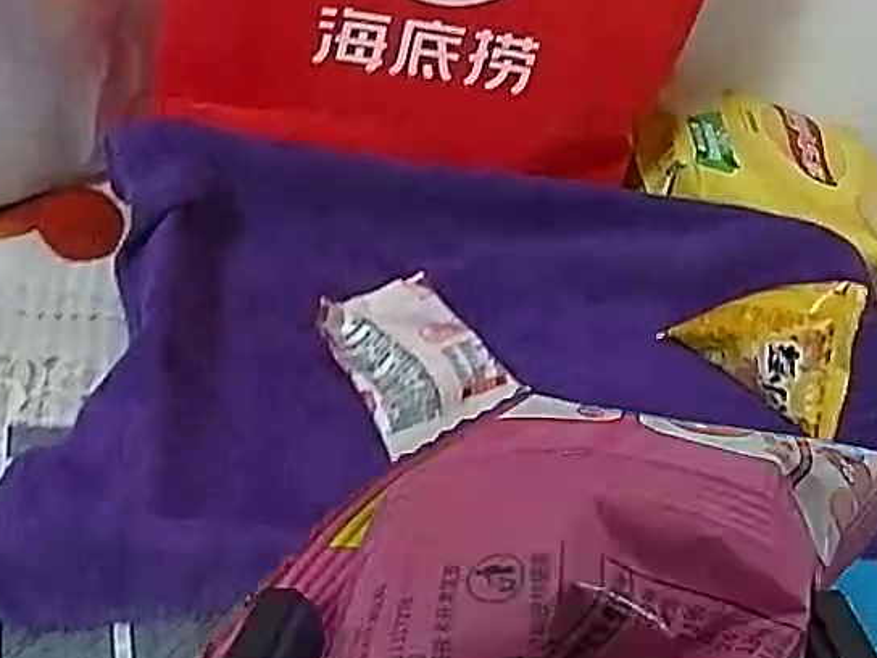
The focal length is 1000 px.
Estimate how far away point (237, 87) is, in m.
0.402
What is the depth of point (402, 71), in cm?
41.3
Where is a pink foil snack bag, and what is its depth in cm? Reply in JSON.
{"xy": [563, 602], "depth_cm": 9.3}
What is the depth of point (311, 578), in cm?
10.7
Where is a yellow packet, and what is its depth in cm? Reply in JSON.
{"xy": [787, 339], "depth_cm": 41.9}
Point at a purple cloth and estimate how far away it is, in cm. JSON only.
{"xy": [223, 434], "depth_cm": 33.1}
